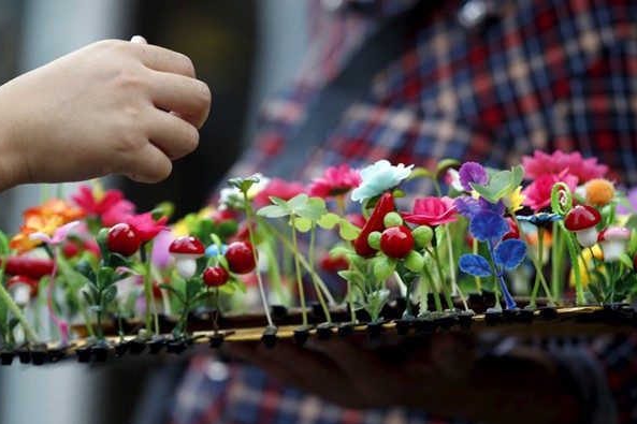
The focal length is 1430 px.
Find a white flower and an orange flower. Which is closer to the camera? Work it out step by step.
White flower: pixel (379, 179), depth ≈ 66.0 cm
Orange flower: pixel (43, 222), depth ≈ 74.4 cm
Depths: 66.0 < 74.4
Closer to the camera: white flower
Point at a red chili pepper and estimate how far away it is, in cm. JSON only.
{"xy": [374, 224], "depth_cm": 65.3}
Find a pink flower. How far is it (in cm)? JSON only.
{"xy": [563, 163], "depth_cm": 71.9}
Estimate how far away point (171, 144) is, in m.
0.663
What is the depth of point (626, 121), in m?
0.925
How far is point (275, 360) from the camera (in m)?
0.769
